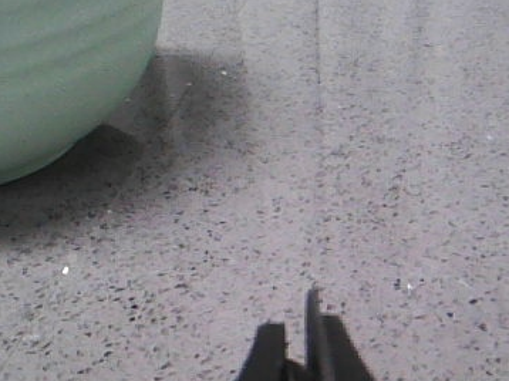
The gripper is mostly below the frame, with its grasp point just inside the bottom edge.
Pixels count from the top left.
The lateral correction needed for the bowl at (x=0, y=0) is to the left.
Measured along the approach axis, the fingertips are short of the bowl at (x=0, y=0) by 0.114 metres.
